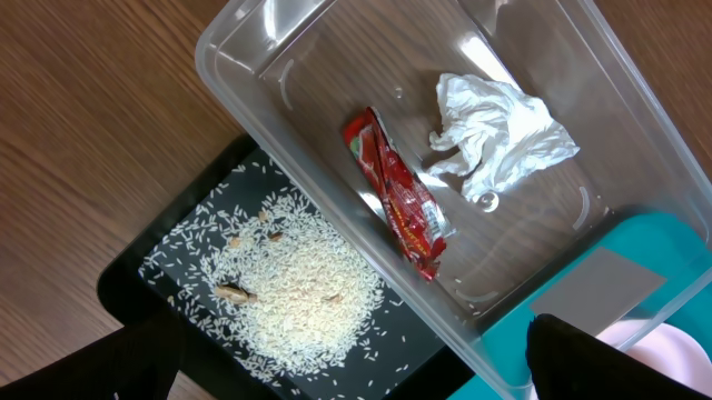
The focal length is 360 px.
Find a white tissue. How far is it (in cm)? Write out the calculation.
Position in the image: (513, 142)
Endpoints: (497, 191), (512, 86)
Size in pixels = sqrt((512 - 497)^2 + (191 - 86)^2) = 106 px
Actual size ≈ 7.8 cm
Distance from the camera = focal length * actual size / size in pixels = 360 * 7.8 / 106 = 26.5 cm
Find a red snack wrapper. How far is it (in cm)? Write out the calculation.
Position in the image: (418, 223)
Endpoints: (356, 118), (436, 255)
Size in pixels = sqrt((436 - 356)^2 + (255 - 118)^2) = 159 px
Actual size ≈ 12.8 cm
Distance from the camera = focal length * actual size / size in pixels = 360 * 12.8 / 159 = 29.0 cm
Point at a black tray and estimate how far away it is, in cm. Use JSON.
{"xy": [211, 367], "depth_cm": 32.0}
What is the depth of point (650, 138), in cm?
28.4
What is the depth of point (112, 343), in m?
0.07
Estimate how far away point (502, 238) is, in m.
0.32
